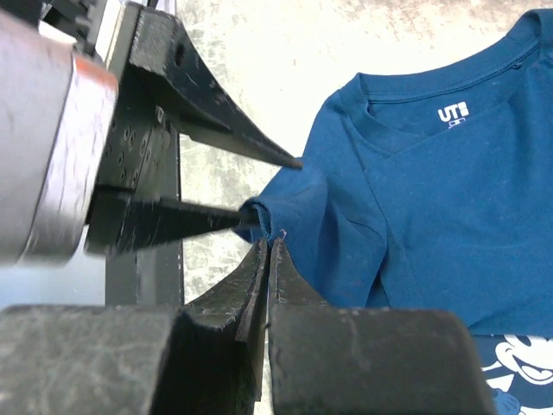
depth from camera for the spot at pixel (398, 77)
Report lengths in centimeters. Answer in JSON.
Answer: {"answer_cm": 31.1}
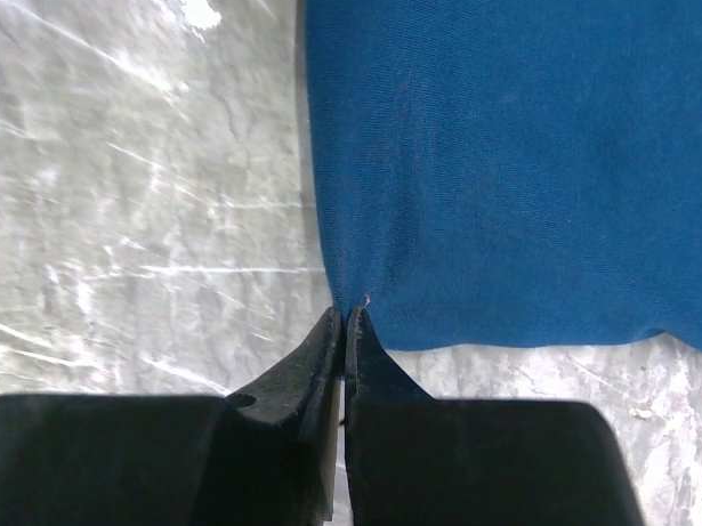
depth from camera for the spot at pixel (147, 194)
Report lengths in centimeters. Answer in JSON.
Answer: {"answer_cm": 14.9}
